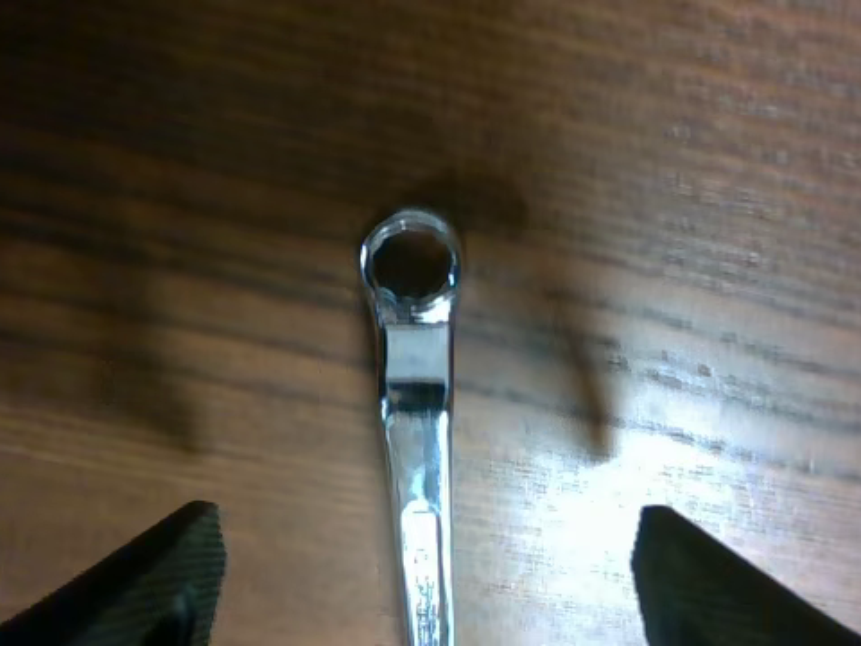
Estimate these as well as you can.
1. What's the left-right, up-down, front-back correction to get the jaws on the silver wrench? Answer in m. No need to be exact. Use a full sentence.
Relative to the gripper's fingertips, the silver wrench is positioned 0.00 meters left, 0.04 meters up and 0.02 meters forward.
